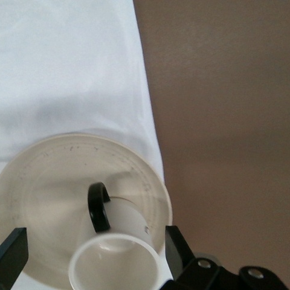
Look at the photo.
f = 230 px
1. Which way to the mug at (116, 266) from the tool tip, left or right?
right
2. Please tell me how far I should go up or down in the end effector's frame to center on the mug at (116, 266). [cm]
11.6 centimetres down
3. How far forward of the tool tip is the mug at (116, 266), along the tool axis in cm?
~13.2 centimetres
